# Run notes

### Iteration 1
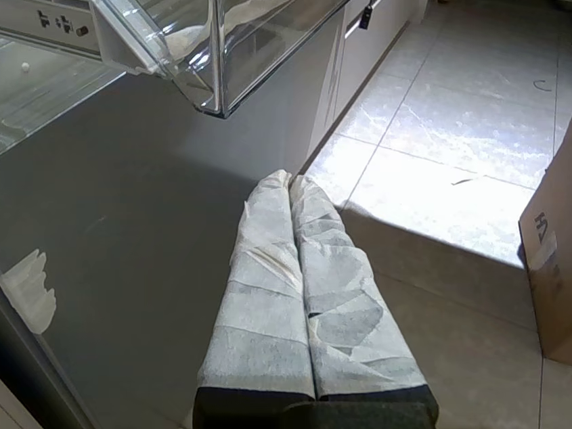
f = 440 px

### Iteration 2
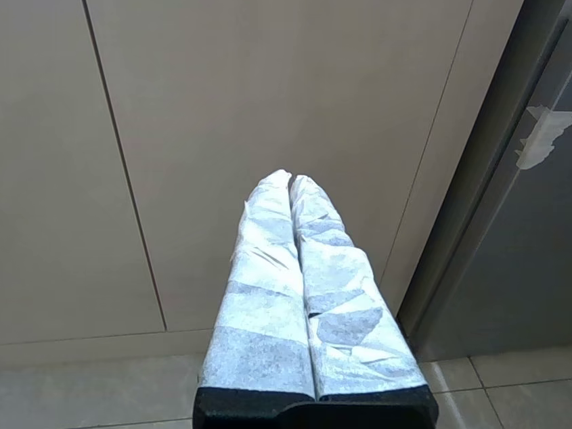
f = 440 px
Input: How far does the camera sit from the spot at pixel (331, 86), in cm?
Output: 61.2
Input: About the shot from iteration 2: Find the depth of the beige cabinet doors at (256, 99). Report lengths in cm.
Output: 59.3
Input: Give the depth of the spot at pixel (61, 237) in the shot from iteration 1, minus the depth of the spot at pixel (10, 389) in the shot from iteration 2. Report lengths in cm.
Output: -59.3
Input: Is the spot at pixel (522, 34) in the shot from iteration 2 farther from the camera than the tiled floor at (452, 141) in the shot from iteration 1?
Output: No.
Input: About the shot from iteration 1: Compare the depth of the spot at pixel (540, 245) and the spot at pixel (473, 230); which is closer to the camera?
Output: spot at pixel (540, 245)
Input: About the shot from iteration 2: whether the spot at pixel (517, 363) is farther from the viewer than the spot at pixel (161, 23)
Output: Yes.
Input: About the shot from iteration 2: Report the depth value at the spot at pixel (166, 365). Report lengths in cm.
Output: 104.9
